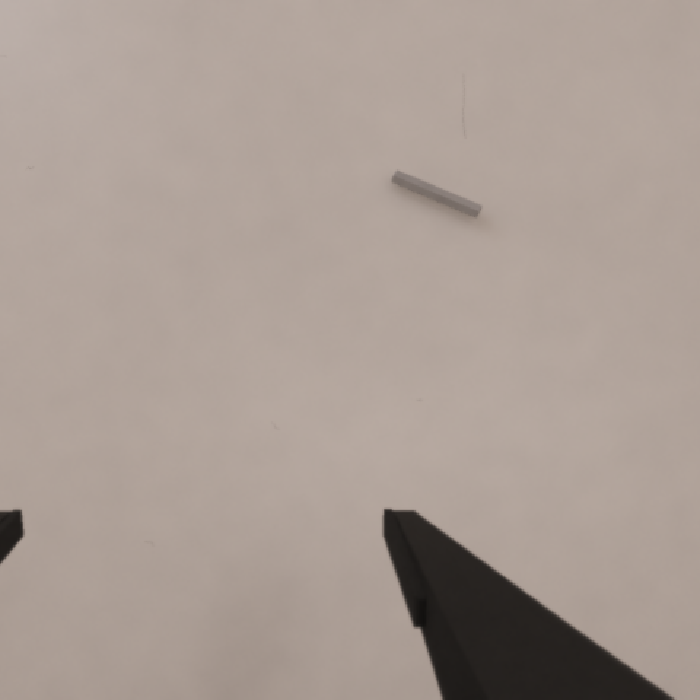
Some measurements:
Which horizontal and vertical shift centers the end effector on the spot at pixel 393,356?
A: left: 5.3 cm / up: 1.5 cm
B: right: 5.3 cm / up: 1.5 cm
B
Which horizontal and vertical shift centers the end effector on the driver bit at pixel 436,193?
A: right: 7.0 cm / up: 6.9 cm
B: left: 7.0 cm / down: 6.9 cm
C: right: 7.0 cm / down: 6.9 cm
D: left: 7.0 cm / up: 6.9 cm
A
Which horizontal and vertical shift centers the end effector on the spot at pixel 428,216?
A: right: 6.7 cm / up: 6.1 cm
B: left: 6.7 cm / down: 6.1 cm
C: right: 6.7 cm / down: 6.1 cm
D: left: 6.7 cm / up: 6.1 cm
A
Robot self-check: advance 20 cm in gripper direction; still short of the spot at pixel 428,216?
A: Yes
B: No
B
